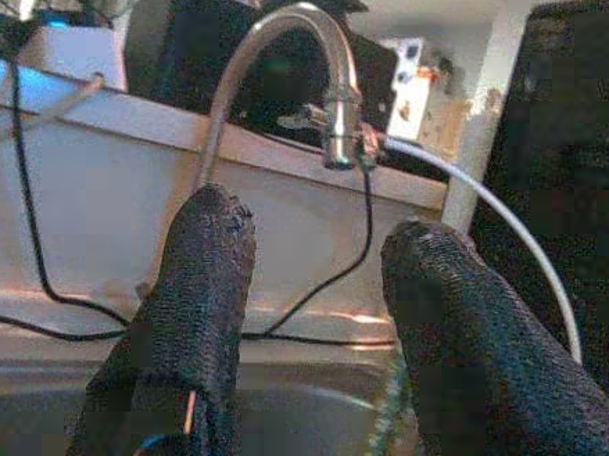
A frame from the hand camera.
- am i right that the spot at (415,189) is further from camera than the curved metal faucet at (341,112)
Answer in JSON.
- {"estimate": true}
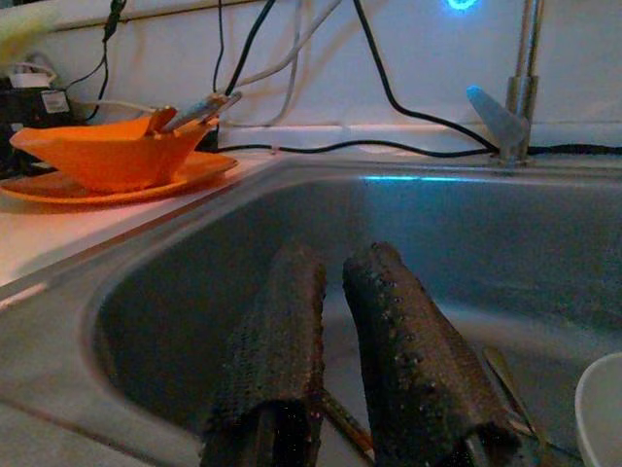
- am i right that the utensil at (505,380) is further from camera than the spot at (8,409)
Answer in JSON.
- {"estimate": true}
